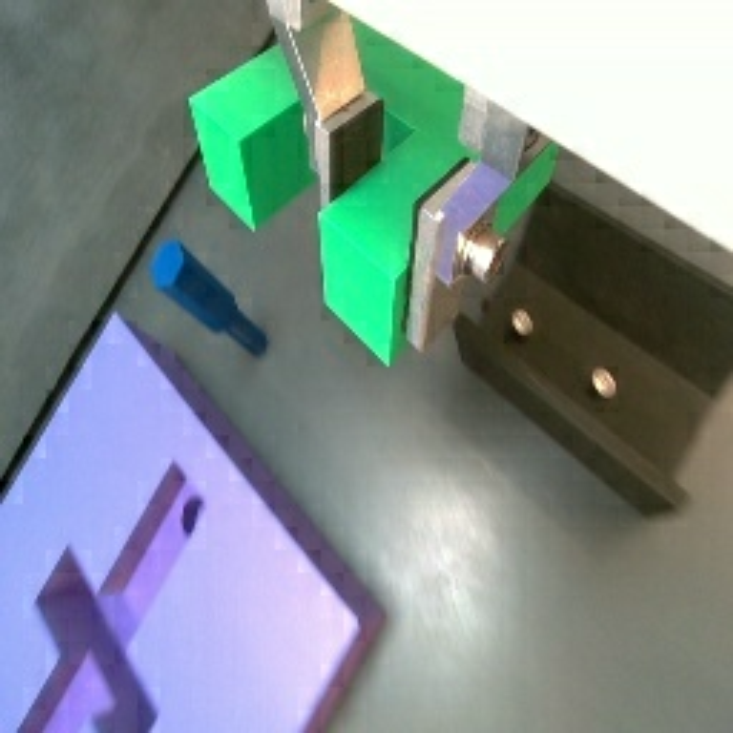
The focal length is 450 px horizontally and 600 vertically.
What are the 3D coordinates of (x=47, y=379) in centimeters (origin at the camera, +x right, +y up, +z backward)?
(-26.4, -0.6, -37.7)

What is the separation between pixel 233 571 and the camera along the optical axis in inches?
9.43

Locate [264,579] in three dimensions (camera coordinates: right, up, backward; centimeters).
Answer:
(-4.8, -8.2, -23.3)

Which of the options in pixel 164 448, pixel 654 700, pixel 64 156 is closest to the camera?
pixel 654 700

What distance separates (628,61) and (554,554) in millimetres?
223

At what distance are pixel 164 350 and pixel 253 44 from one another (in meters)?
0.219

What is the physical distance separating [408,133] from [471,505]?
0.165 m

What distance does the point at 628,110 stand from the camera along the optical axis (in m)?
0.063

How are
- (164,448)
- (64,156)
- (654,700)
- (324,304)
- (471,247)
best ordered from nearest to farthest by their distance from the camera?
(471,247) < (654,700) < (164,448) < (324,304) < (64,156)

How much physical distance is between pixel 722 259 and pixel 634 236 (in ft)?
0.210

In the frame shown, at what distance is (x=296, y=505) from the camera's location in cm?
28.9

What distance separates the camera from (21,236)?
0.353 metres

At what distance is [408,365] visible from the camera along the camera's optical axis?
0.961 ft

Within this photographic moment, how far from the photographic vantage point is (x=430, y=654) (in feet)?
0.820

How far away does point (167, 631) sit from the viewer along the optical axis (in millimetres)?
244

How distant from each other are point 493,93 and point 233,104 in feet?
0.406

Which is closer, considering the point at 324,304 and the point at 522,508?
the point at 522,508

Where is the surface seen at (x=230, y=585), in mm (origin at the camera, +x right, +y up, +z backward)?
(-68, -86, -238)

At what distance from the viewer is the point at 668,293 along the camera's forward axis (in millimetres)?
228

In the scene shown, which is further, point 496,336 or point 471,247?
point 496,336

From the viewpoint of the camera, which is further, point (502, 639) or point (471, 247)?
point (502, 639)

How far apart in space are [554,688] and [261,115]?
245mm

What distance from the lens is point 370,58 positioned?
18.6 centimetres
